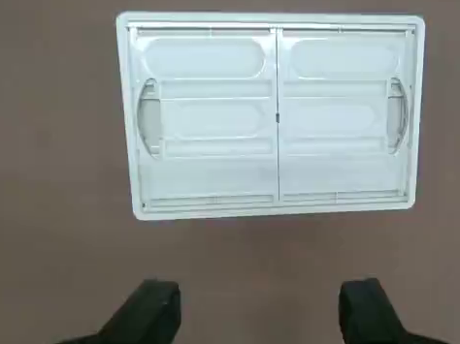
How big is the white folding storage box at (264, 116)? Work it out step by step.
Actual size ≈ 41.7 cm
Endpoints: (125, 116), (419, 116)
Size in the image = 419 − 125 = 294 px
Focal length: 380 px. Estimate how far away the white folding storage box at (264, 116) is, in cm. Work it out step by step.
Distance = focal length × actual size / size in the image = 380 × 41.7 / 294 = 53.9 cm
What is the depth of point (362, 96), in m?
0.544
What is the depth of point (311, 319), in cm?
63.9
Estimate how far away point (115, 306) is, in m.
0.589
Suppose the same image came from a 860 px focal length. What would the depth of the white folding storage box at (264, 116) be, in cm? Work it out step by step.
Distance = focal length × actual size / size in the image = 860 × 41.7 / 294 = 122.0 cm
